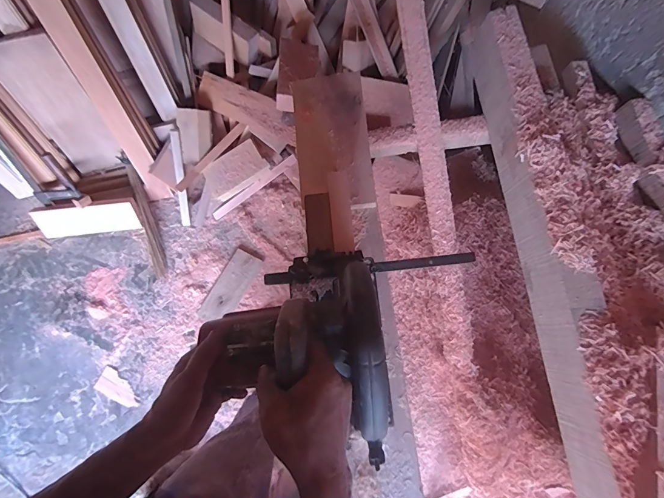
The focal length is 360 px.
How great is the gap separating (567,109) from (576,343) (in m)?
0.521

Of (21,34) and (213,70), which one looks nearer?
(21,34)

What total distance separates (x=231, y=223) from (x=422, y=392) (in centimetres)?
88.1

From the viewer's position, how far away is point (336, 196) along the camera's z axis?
58.6cm

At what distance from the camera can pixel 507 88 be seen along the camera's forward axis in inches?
28.33

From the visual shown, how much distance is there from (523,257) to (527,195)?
0.131m

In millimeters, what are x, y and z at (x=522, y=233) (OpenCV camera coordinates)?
(386, -30, 728)

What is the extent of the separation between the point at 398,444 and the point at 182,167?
1105 millimetres

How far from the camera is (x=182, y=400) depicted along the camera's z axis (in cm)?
39.7

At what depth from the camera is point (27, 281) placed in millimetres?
1299

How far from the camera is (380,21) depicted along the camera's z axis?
3.876 ft

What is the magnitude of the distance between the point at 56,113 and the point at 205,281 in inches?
27.62

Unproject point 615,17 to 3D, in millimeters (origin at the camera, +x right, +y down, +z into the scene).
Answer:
(599, -488, 759)

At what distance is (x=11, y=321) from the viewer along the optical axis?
1.268 meters

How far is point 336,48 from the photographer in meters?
1.268

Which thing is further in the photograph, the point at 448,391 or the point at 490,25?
the point at 448,391

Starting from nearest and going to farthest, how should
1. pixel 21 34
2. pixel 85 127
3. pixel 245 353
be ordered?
pixel 245 353 < pixel 21 34 < pixel 85 127

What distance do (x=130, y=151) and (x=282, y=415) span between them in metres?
1.245

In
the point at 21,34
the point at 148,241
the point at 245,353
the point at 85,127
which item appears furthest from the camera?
the point at 148,241

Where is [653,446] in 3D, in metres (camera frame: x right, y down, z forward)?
(0.477, 0.293, 0.529)

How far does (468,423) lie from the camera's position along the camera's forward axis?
845 mm

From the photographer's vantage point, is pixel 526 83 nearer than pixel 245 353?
No

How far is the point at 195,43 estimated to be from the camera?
126.5cm
